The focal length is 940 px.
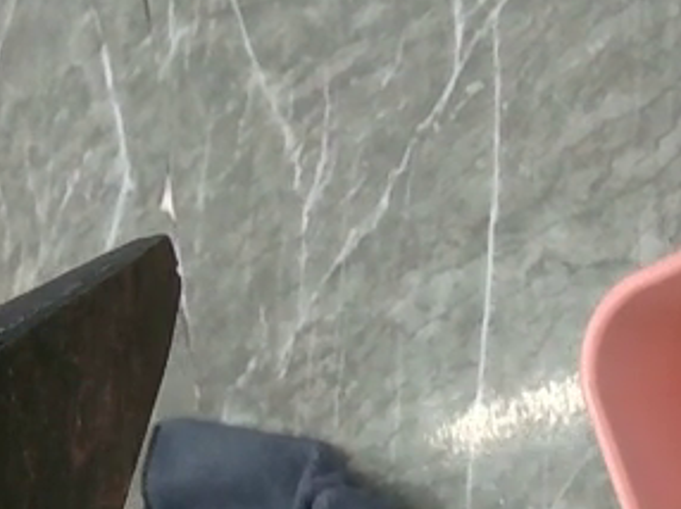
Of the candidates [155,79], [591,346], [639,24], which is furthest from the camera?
[155,79]

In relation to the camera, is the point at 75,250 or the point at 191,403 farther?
the point at 75,250

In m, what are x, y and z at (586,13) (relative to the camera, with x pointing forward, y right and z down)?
(0.360, 0.098, -0.097)

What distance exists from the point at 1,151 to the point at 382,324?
349 mm

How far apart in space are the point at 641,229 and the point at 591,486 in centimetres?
9.5

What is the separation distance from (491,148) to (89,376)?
283mm

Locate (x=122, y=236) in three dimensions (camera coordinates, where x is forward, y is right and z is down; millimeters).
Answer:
(548, -120, -11)

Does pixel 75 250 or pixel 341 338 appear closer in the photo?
pixel 341 338

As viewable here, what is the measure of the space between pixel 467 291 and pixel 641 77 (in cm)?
11.2

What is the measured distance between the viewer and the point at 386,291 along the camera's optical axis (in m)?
0.416

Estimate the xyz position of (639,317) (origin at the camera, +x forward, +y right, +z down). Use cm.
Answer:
(25.8, 8.4, 1.8)

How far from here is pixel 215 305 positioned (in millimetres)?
490

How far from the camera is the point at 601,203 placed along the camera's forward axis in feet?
1.145

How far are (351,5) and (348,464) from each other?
21.3 centimetres

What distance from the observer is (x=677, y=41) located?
33.3 cm

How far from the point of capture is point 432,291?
0.399 meters

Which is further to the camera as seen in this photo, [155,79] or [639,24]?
[155,79]

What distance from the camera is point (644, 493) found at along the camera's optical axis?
0.246m

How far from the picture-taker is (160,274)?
0.492ft

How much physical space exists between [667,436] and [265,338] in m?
0.240

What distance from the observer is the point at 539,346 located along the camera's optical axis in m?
0.362

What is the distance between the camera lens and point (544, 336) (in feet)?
1.184

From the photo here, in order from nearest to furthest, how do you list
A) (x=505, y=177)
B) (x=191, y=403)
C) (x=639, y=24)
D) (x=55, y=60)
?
(x=639, y=24) < (x=505, y=177) < (x=191, y=403) < (x=55, y=60)
